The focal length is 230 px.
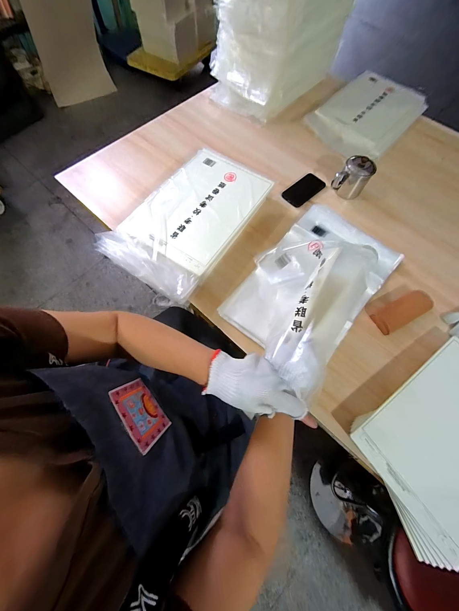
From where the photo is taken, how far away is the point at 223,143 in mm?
865

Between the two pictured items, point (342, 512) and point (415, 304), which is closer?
point (415, 304)

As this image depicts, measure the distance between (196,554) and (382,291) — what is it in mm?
688

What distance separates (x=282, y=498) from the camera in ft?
0.964

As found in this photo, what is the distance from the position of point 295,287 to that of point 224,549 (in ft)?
1.528

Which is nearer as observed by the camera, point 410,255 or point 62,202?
point 410,255

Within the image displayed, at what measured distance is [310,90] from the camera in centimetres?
95.0

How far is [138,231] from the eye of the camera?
2.006 ft

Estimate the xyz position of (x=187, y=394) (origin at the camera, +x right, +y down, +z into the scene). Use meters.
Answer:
(-0.099, 0.209, 0.535)

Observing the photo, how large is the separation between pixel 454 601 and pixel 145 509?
0.955 m

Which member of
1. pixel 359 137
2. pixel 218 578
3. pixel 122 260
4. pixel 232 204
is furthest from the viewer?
pixel 359 137

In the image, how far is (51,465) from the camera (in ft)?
0.602

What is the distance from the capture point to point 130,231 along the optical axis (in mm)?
609

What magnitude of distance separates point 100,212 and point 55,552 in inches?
31.43

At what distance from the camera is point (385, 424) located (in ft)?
1.636

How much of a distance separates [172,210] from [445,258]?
803 millimetres

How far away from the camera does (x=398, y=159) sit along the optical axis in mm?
802

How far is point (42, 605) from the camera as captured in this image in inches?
5.18

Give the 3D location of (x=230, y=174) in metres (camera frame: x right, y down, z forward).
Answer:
(0.003, -0.395, 0.688)

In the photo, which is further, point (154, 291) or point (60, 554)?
point (154, 291)

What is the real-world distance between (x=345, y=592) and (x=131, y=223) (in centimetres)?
170.2

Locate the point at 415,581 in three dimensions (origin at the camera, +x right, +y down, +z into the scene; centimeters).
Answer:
(52.1, 77.3, 64.2)

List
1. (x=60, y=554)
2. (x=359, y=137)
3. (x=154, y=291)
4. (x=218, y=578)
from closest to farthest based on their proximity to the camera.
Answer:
(x=60, y=554)
(x=218, y=578)
(x=359, y=137)
(x=154, y=291)
